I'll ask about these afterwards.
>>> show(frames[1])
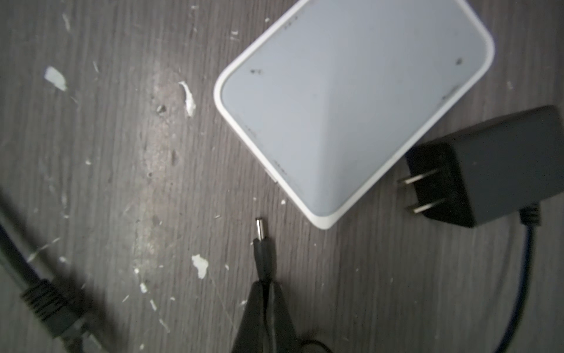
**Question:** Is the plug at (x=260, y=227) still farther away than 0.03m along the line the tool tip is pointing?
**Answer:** no

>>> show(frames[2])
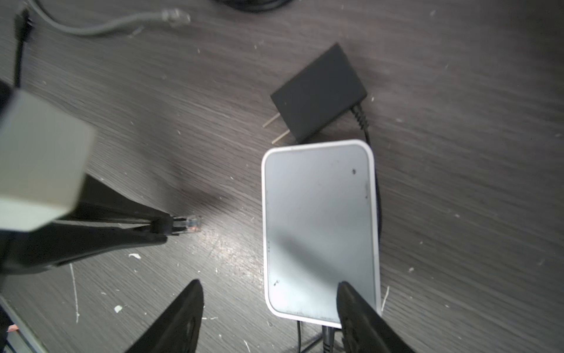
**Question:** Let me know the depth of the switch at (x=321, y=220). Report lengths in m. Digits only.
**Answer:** 0.122

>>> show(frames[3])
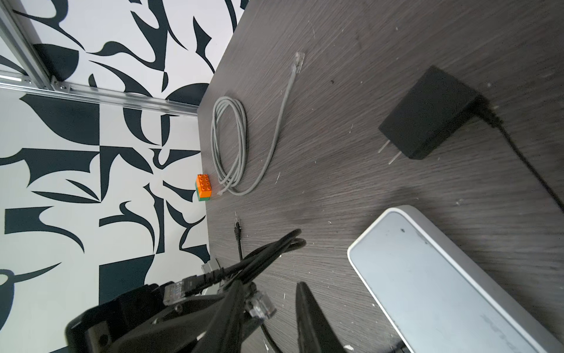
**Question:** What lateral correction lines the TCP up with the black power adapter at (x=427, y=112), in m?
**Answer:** right by 0.107

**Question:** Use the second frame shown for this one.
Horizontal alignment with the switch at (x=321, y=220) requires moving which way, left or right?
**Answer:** right

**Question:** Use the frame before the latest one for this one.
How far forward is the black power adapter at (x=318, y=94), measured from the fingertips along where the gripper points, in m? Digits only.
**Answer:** 0.069

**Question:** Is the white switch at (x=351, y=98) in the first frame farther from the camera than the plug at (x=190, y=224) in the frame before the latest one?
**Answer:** no

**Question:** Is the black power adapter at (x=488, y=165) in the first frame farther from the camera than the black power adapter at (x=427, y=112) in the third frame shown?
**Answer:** no

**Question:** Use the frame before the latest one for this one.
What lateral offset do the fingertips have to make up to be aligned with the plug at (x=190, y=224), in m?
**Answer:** left by 0.057

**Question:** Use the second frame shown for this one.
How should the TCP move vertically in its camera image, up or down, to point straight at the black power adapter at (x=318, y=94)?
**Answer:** up

